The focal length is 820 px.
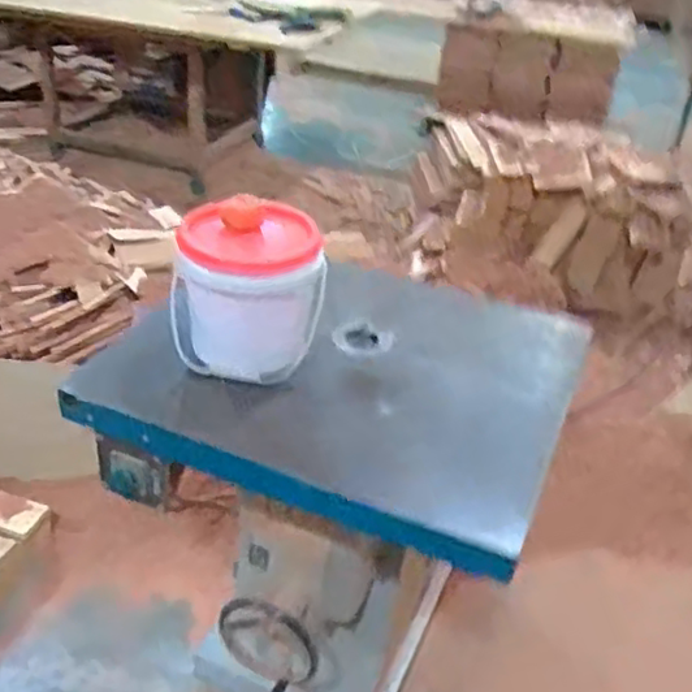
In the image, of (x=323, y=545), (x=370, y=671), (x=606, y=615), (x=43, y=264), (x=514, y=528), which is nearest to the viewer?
(x=514, y=528)

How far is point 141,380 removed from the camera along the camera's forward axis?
119.8 centimetres

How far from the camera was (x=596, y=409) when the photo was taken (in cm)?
232.8

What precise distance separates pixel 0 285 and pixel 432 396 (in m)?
1.58

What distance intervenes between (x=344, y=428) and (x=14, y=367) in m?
1.07

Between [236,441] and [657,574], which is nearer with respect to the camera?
[236,441]

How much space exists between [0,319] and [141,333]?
131.0 centimetres

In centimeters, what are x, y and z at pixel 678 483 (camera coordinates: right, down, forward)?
(88.8, 36.9, 224.3)

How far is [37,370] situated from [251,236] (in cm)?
96.9

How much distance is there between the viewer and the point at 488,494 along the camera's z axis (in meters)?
1.03

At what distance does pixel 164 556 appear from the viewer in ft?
6.29

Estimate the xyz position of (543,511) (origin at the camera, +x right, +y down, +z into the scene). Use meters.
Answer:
(0.502, 0.425, 2.116)

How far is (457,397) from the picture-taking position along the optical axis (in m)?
1.14

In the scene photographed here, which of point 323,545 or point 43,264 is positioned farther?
point 43,264

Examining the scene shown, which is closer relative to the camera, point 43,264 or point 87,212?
point 43,264

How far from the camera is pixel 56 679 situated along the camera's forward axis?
1624mm

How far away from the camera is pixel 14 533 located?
172.9 cm

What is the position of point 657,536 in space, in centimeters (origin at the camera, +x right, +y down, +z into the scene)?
(79.8, 49.1, 214.4)

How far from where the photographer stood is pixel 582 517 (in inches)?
84.34

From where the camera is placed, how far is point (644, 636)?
6.470 ft

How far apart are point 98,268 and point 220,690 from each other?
48.84 inches

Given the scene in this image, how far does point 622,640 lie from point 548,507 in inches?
13.89

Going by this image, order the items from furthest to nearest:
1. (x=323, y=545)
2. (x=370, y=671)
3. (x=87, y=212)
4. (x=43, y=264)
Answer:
(x=87, y=212)
(x=43, y=264)
(x=370, y=671)
(x=323, y=545)
